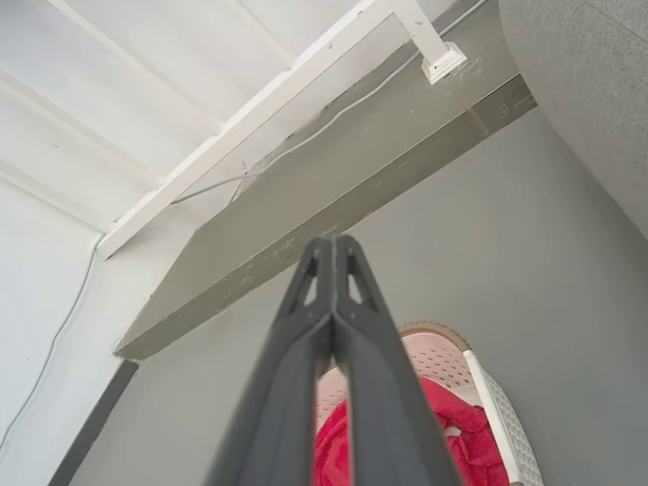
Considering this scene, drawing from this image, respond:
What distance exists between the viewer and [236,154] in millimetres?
1075

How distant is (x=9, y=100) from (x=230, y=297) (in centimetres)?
60.2

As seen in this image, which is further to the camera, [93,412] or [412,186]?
[93,412]

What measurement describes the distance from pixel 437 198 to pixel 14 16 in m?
0.884

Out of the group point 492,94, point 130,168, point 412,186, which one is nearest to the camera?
point 492,94

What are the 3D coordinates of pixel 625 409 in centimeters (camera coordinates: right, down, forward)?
(28.5, 15.7, 41.4)

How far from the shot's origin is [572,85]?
12.08 inches

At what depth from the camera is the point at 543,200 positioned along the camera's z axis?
57.2 cm

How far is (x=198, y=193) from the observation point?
3.574 feet

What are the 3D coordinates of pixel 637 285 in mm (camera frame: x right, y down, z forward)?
(327, 44, 453)

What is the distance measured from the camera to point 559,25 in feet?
0.985

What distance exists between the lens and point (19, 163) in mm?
857

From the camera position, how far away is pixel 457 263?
0.617 meters

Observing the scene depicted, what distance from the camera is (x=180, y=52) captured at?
90.7 cm

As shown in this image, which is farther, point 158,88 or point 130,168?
point 130,168

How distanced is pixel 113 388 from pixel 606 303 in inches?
42.44

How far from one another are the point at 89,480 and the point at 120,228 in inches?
23.33
